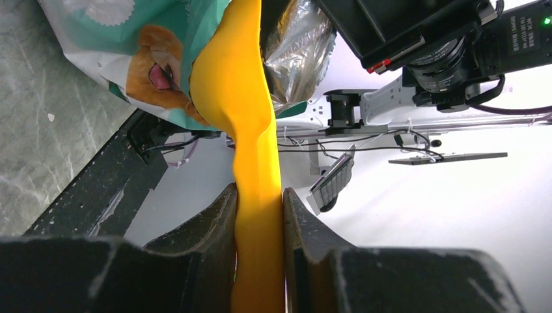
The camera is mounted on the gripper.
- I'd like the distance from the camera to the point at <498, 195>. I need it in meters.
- 1.047 meters from the camera.
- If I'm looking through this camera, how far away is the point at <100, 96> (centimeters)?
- It's about 40.2 centimeters away.
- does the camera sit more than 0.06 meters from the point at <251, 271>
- yes
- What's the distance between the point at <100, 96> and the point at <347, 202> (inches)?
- Just about 36.2 inches.
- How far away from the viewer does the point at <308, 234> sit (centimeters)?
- I'd estimate 8.5 centimeters.
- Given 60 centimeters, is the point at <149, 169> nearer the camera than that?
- yes
